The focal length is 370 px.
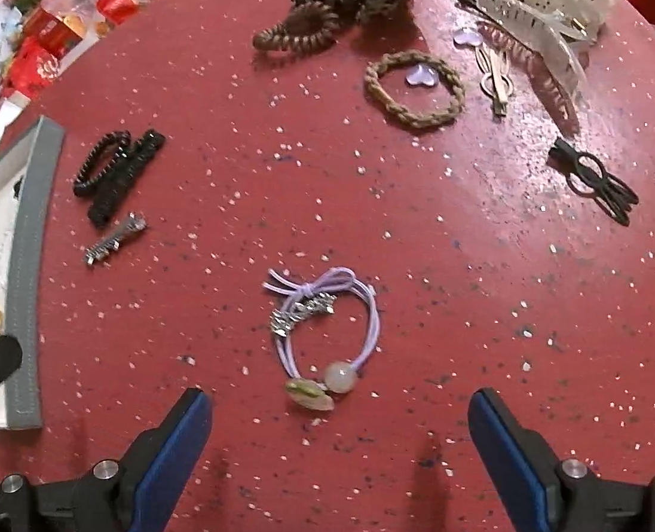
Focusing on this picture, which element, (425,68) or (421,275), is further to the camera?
(425,68)

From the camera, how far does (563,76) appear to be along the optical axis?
0.153 metres

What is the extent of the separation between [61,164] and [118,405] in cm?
24.2

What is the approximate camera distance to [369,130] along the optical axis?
0.616 ft

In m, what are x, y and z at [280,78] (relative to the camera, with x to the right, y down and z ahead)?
(-0.031, -0.123, 0.217)

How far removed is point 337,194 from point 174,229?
101 millimetres

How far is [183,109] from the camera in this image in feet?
0.775

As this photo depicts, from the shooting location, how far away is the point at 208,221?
20.1cm

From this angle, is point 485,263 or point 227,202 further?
point 227,202

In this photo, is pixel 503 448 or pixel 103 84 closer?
pixel 503 448

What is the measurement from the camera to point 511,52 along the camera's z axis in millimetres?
178

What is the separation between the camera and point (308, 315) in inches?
6.65

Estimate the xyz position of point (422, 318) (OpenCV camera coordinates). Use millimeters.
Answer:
(42, 23, 156)

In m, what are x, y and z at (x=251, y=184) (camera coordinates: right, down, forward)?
(-0.042, -0.046, 0.199)

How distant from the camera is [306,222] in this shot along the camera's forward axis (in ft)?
0.601

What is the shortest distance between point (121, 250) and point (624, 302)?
0.954 feet

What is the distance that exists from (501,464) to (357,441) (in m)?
0.081

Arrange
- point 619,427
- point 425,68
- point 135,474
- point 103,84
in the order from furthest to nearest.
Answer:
point 103,84, point 425,68, point 619,427, point 135,474

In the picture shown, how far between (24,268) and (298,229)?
243 millimetres

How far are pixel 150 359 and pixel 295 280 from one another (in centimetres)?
9.9

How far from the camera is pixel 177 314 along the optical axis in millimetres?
191

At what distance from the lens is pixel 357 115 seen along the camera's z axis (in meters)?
0.193

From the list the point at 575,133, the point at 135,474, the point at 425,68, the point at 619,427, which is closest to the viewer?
the point at 135,474
